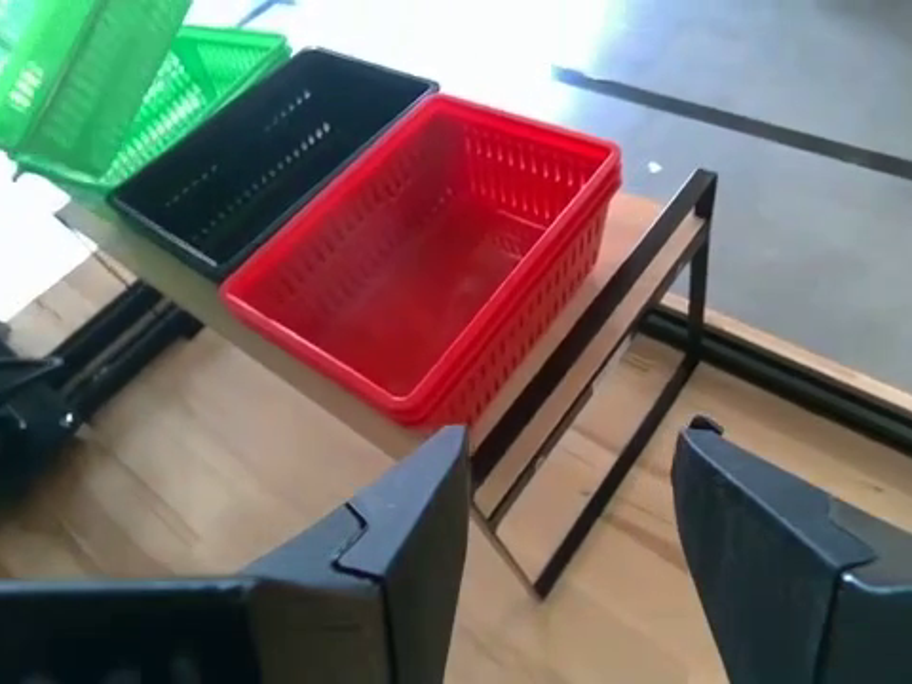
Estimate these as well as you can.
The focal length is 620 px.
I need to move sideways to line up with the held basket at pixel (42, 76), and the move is 0.279 m left.
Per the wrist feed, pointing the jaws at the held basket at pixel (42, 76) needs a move up.
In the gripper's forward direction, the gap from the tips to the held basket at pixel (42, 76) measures 0.278 m.
